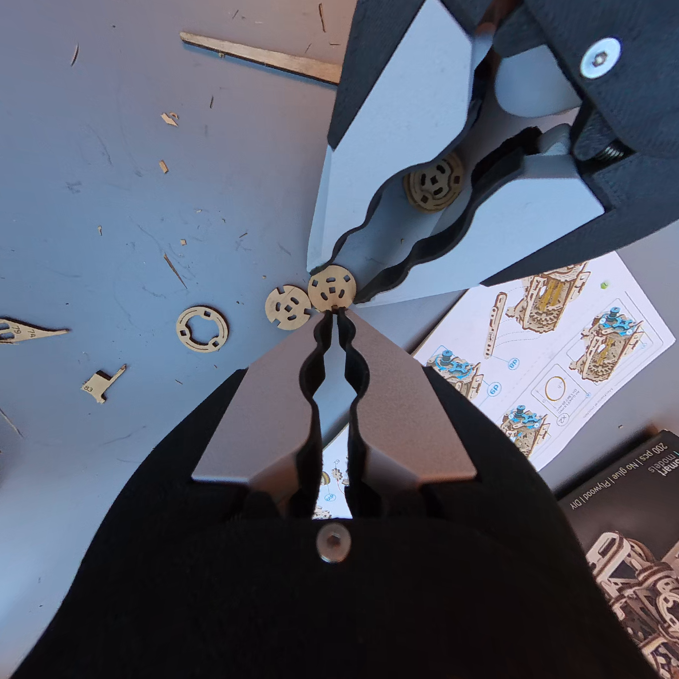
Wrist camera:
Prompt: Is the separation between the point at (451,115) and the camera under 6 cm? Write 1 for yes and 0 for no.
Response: 0

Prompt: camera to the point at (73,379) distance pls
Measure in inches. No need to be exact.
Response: About 6 in from the camera.

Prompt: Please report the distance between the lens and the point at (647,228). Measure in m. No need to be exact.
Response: The depth is 0.08 m.

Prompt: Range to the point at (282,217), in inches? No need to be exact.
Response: 6 in, roughly.

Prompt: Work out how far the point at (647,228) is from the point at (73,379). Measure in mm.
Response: I'd say 245 mm.

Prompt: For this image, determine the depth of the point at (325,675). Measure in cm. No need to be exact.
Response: The point at (325,675) sits about 4 cm away.

